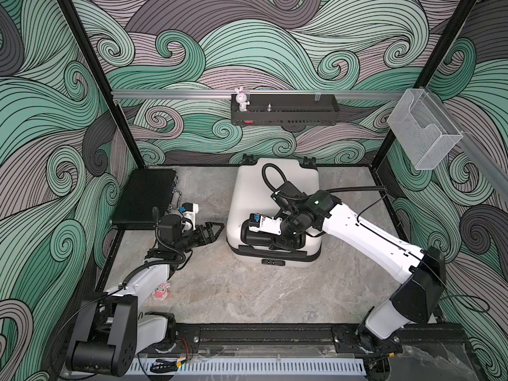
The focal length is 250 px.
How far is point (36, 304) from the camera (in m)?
0.656
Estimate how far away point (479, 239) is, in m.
0.720
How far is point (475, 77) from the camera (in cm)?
73.9
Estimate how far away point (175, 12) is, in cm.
78.1
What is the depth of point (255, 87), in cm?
97.1
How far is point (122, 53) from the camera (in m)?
0.874
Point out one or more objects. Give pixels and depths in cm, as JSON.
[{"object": "black base rail", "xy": [206, 337], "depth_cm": 76.2}, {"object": "white slotted cable duct", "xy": [353, 367], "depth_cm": 70.9}, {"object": "white bunny figurine", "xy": [241, 97], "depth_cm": 89.6}, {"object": "black flat case", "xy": [145, 199], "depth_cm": 106.7}]
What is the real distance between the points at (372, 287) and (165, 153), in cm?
105.6
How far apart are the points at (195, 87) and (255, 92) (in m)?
0.235
